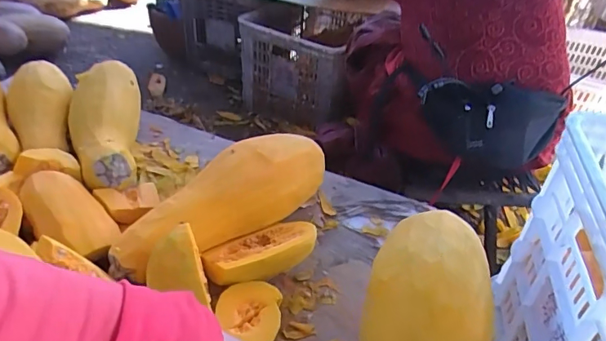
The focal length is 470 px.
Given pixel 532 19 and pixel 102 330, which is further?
pixel 532 19

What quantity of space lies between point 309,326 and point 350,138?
675 mm

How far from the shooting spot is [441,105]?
84.3 centimetres

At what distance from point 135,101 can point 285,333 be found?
0.47 m

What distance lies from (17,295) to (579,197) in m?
0.46

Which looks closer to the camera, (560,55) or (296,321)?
(296,321)

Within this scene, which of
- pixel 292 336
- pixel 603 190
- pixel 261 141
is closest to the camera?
pixel 603 190

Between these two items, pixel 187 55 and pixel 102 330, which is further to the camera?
pixel 187 55

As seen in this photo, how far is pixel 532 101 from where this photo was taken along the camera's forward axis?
2.520 ft

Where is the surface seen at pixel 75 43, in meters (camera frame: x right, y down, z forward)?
(-0.793, -0.443, 1.623)

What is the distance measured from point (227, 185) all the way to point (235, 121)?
837mm

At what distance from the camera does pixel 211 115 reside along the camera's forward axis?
1.40 metres

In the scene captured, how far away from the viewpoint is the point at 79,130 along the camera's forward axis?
0.77 m

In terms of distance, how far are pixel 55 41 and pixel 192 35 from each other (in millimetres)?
425

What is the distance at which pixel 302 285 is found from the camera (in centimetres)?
63.0

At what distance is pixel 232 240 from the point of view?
634mm

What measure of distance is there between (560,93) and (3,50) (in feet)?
4.79

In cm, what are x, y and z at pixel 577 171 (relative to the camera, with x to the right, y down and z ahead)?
(26.6, 0.1, 45.2)

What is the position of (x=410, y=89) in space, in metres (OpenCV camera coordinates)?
(0.210, -0.159, 0.912)

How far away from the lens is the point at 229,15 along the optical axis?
1.38 metres

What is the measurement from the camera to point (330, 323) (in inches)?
23.10

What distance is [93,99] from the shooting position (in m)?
0.77

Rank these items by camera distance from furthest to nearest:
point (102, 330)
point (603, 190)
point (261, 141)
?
point (261, 141) → point (603, 190) → point (102, 330)
